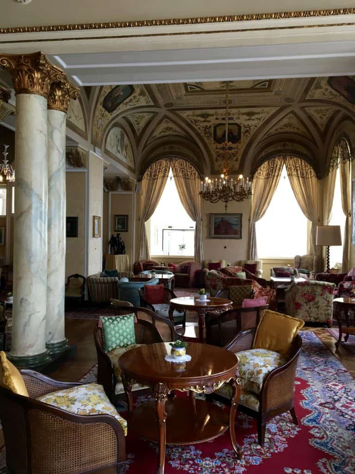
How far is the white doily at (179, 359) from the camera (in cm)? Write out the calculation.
Edge pixels: (164, 359), (191, 358)
Physical size ≈ 20.8 cm
Apparent size = √((191 − 164)² + (359 − 358)²) = 27 px
Focal length ≈ 390 px
Distance from the camera = focal length × physical size / apparent size = 390 × 20.8 / 27 = 300.4 cm
